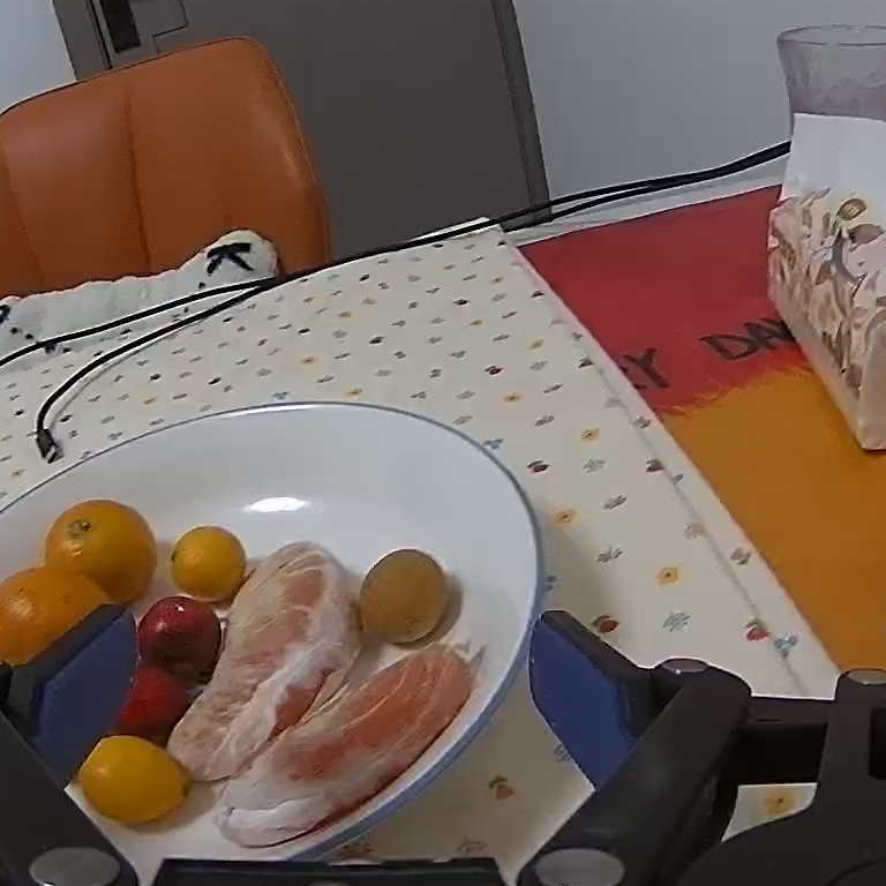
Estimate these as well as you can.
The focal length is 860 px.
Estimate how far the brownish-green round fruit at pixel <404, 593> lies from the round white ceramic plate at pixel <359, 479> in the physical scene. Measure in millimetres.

roughly 67 millimetres

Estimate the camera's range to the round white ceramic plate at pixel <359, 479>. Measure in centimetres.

roughly 29.9 centimetres

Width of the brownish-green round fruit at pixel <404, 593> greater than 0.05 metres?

no

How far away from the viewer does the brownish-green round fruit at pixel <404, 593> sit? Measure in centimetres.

roughly 23.9 centimetres

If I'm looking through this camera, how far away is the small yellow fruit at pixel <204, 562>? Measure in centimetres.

roughly 27.7 centimetres

